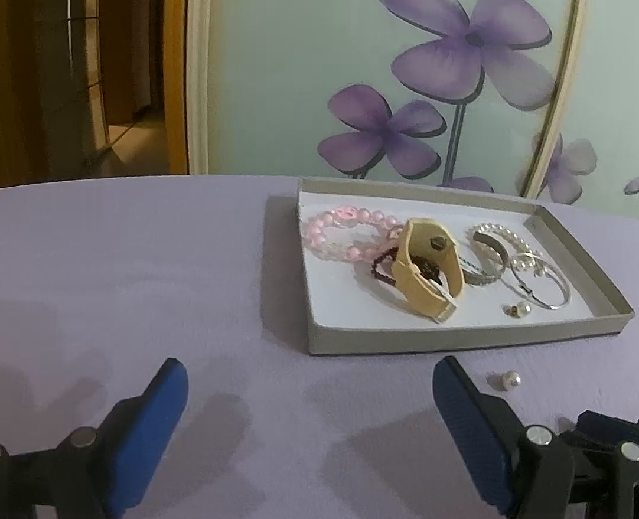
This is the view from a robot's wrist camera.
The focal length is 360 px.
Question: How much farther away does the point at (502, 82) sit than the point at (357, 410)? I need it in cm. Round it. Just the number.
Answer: 48

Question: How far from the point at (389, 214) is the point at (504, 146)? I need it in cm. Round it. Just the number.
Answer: 60

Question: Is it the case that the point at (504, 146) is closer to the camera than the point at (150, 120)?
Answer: yep

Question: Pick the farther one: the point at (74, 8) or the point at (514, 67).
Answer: point at (74, 8)

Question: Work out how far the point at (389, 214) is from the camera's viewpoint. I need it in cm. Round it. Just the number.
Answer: 35

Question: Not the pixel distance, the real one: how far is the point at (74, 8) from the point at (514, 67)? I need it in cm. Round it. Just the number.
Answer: 236

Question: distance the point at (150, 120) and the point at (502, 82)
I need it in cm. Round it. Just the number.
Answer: 322

